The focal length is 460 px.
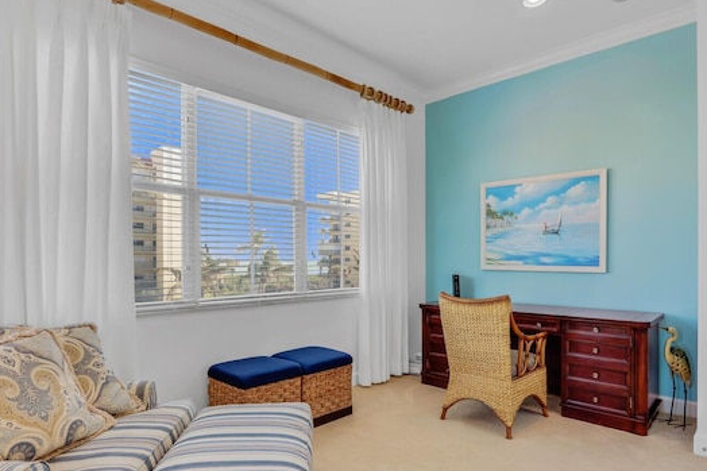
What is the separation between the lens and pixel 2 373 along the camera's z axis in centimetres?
154

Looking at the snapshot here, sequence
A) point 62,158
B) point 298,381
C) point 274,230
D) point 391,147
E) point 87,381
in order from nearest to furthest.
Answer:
point 87,381 → point 62,158 → point 298,381 → point 274,230 → point 391,147

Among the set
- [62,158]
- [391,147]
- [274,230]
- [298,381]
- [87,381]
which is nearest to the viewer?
[87,381]

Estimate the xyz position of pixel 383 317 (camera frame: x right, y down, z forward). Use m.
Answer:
(0.27, 0.73, 4.14)

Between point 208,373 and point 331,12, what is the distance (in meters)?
2.61

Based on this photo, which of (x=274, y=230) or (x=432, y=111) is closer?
(x=274, y=230)

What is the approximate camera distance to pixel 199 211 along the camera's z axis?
3052 millimetres

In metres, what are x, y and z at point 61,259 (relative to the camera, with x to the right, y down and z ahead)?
(-1.44, 0.12, 2.28)

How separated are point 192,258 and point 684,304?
3389 mm

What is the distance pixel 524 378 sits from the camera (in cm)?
299

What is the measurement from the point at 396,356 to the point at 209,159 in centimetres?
245

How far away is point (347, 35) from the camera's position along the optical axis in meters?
3.63

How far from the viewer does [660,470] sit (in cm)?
243

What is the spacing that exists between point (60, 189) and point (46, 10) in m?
0.88

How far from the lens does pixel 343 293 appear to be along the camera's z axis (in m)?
4.00

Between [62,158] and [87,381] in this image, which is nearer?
[87,381]

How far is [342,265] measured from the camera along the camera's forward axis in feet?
13.4

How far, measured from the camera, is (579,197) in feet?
12.1

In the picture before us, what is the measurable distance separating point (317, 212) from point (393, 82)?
1540mm

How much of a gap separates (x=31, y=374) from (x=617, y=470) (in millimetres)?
2733

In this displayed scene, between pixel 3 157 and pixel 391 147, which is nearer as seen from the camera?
pixel 3 157

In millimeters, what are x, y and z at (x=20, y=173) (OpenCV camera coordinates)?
(-1542, -288, 2134)

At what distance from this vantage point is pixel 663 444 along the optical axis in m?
2.75
